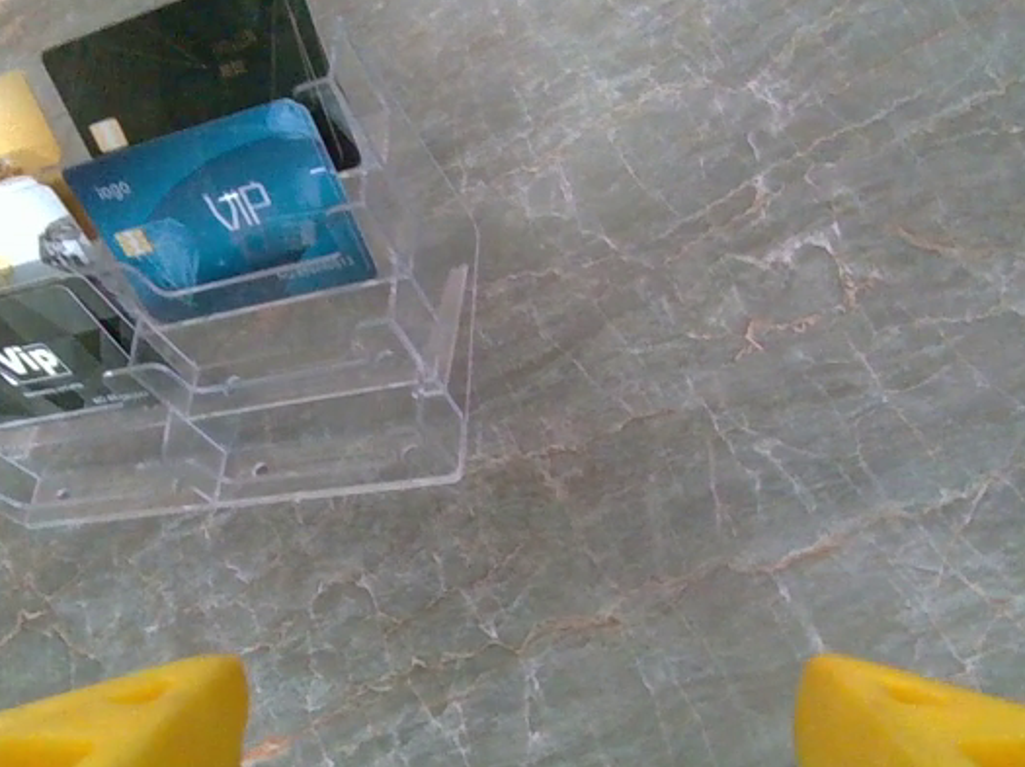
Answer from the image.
the dark blue card real width (millimetres): 55
the dark blue card distance from viewpoint (millimetres): 227
